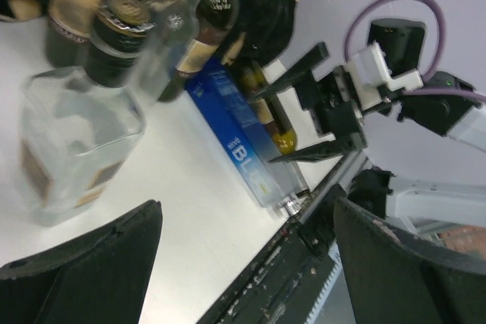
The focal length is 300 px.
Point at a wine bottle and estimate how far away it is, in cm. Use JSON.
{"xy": [71, 13], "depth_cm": 33.2}
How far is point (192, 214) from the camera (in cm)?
44.5
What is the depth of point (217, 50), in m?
0.54
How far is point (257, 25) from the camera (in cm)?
52.7
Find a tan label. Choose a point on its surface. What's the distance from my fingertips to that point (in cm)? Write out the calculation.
Where the fingertips would meet: at (246, 204), depth ≈ 14.9 cm
Tan label: at (37, 174), depth ≈ 24.3 cm
Forward = object depth - fingertip depth = 24.3 - 14.9 = 9.4 cm
Right of the fingertips ≈ -17.3 cm
Down from the fingertips ≈ -1.3 cm
Total distance = sqrt(forward^2 + right^2 + down^2) = sqrt(9.4^2 + (-17.3)^2 + (-1.3)^2) = 19.7 cm
